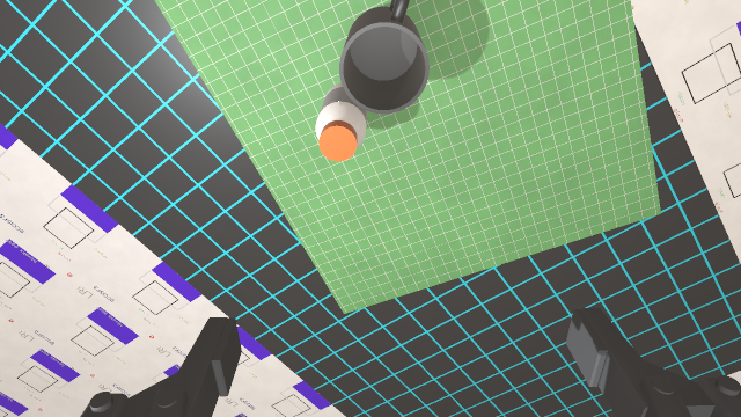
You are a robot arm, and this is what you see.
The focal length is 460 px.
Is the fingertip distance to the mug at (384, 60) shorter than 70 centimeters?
Yes.
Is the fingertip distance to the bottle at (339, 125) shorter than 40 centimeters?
Yes.
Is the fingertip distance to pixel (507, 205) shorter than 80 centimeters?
Yes.
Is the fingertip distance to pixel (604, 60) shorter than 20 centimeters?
No.
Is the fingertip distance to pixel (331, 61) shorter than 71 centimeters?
Yes.
